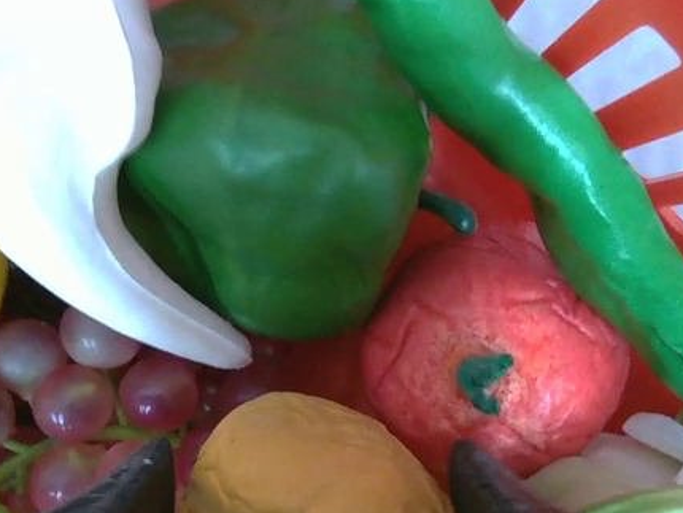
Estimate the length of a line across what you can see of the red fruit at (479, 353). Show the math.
Physical span ≈ 5.3 cm
Edge pixels: (409, 266), (563, 457)
Span in pixels = √((563 − 409)² + (457 − 266)²) = 245 px
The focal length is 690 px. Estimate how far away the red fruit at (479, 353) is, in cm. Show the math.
Distance = focal length × physical span / span in pixels = 690 × 5.3 / 245 = 14.9 cm
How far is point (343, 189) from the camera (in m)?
0.126
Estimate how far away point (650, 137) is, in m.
0.117
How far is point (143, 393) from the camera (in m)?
0.157
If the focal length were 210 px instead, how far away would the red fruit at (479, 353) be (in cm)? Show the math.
Distance = focal length × physical span / span in pixels = 210 × 5.3 / 245 = 4.5 cm
